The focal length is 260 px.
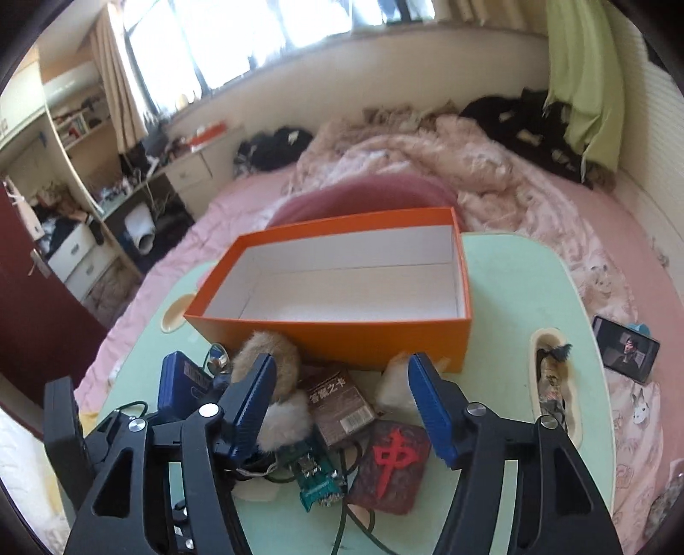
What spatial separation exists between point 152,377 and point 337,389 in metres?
0.26

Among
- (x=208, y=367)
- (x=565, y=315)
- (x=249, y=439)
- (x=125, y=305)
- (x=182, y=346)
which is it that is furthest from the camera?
(x=125, y=305)

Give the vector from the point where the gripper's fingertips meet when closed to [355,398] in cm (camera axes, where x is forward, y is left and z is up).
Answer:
(4.0, -0.8, -3.8)

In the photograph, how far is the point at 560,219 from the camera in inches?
17.39

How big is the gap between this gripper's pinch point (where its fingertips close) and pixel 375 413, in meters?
0.06

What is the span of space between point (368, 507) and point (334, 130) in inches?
51.24

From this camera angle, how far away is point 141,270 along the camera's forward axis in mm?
1494

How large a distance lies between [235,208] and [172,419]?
103.2 centimetres

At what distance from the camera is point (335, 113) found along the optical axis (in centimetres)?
115.0

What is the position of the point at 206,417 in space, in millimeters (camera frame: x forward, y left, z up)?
(66, 42, -39)

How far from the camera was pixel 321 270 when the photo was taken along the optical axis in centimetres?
30.4

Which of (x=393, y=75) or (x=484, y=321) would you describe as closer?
(x=484, y=321)

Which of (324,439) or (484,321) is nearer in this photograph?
(324,439)

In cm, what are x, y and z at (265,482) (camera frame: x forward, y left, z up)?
(15.3, 5.8, -14.6)

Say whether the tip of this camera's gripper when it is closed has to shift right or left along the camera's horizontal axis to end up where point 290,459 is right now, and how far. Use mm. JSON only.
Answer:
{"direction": "left", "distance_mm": 35}

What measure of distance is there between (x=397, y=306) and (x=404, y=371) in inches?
3.50

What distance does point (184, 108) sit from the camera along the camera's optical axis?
1.26 meters

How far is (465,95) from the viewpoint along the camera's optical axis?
2.911 feet

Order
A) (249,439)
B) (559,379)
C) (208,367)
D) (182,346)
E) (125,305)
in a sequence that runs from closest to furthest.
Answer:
1. (249,439)
2. (559,379)
3. (208,367)
4. (182,346)
5. (125,305)

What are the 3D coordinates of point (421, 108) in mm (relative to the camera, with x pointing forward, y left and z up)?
(1011, -384, 881)

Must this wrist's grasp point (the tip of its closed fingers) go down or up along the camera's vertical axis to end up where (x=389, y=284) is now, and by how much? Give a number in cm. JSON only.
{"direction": "up", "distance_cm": 4.2}

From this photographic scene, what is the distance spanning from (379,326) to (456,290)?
0.11 meters

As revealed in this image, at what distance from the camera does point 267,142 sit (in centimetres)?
123.9

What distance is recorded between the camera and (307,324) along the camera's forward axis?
16.6 centimetres

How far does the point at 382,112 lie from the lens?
3.352 feet

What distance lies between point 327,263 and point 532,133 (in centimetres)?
113.6

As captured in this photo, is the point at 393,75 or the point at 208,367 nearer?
the point at 208,367
